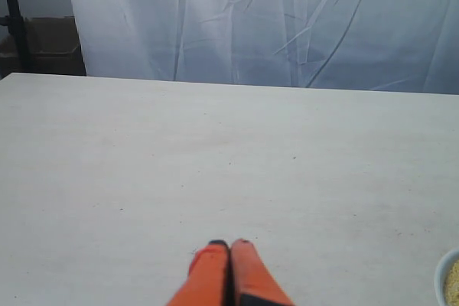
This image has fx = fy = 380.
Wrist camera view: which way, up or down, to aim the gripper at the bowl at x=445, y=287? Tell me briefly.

Down, toward the bowl at x=445, y=287.

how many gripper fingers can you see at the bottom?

There are two gripper fingers visible.

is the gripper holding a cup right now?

No, no cup there.

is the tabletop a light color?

Yes, the tabletop is whitish.

